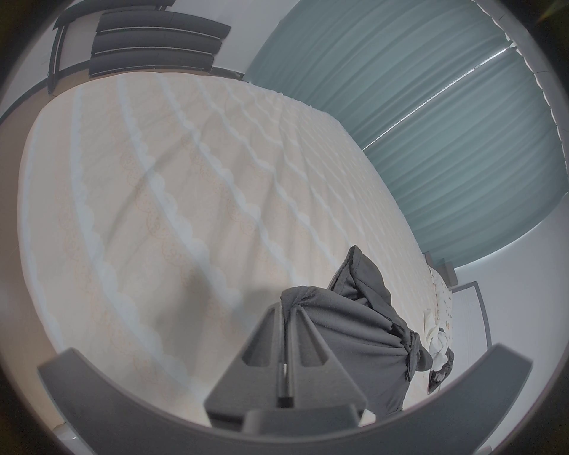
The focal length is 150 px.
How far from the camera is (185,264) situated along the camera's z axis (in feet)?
0.372

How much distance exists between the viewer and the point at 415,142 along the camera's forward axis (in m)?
0.951

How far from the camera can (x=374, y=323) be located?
0.193m

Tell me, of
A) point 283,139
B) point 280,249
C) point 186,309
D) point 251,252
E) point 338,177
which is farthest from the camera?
point 338,177

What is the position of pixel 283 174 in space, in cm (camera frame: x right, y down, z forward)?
(0.0, -8.8, 24.7)

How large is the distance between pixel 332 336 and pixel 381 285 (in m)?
0.138

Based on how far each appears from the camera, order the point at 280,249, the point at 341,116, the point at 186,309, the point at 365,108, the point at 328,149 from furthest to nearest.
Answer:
1. the point at 341,116
2. the point at 365,108
3. the point at 328,149
4. the point at 280,249
5. the point at 186,309

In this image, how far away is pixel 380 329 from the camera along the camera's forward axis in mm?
202

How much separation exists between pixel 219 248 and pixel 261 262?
1.82 inches

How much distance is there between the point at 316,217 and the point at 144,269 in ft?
0.765

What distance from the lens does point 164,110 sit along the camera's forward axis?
148mm

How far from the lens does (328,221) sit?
270 millimetres

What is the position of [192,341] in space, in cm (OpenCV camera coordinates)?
(-7.0, 8.9, 9.1)

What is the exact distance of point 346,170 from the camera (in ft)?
1.573

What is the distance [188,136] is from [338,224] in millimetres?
285

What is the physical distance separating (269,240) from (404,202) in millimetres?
1628

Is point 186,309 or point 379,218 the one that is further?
point 379,218

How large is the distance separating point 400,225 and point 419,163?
2.670ft

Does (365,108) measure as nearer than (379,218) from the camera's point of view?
No

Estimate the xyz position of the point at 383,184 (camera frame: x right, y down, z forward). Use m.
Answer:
(0.709, -0.306, 0.955)

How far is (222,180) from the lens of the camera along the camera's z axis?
16.9 centimetres

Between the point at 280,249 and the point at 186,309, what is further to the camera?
the point at 280,249

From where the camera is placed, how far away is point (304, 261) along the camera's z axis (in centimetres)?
19.8
